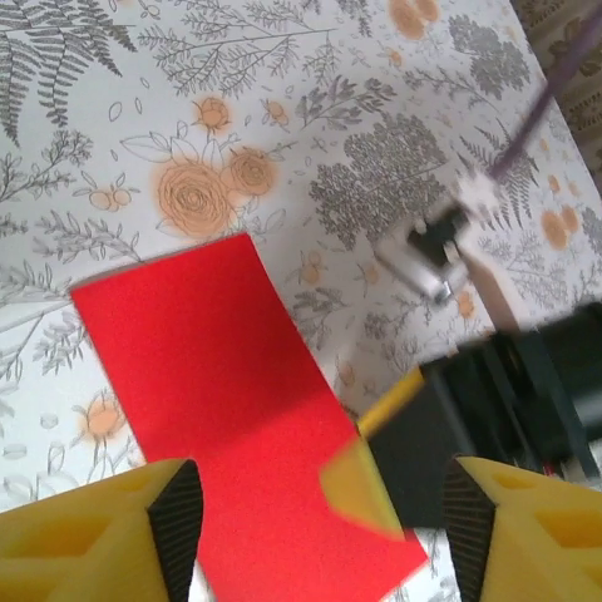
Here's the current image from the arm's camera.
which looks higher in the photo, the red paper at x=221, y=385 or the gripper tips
In the photo, the red paper at x=221, y=385 appears higher than the gripper tips.
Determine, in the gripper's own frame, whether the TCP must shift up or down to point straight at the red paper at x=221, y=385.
Move the gripper down.
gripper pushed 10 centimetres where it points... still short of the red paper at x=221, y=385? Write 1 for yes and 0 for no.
1
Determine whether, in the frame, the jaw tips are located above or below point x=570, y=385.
The jaw tips appear below point x=570, y=385 in the frame.
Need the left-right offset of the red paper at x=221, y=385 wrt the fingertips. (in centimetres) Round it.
Estimate: 5 centimetres left.
